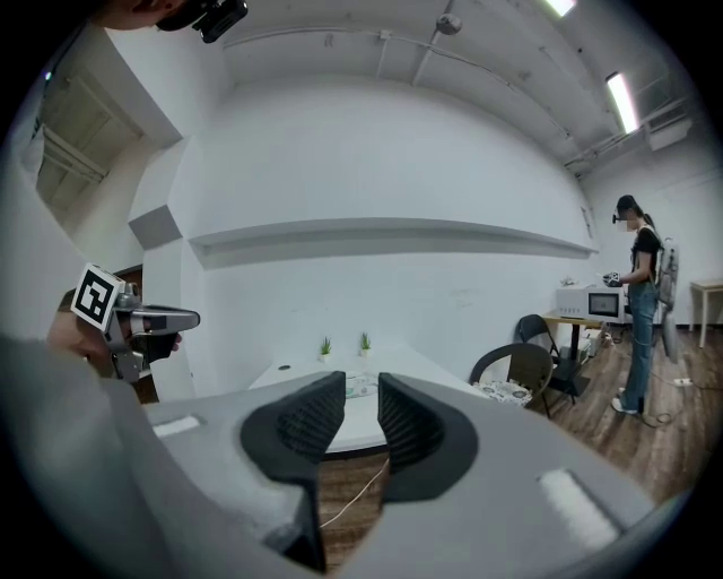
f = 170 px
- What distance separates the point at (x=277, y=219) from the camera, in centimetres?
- 75.7 centimetres
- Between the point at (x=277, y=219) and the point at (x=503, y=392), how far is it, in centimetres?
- 166.6 centimetres
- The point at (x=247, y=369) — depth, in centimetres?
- 84.4 centimetres
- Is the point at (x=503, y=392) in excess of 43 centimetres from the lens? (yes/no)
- yes
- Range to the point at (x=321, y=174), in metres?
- 0.802 metres
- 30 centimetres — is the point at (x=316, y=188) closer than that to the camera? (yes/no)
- no
